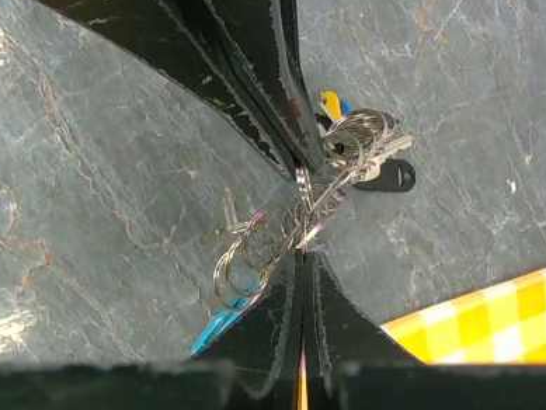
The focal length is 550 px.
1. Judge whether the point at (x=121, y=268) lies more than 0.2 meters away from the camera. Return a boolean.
True
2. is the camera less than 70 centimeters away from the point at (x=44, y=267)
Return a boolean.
True
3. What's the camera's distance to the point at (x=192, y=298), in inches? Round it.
~12 inches
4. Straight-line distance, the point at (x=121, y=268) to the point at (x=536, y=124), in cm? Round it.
~31 centimeters
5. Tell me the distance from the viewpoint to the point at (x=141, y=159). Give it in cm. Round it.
~30 centimeters
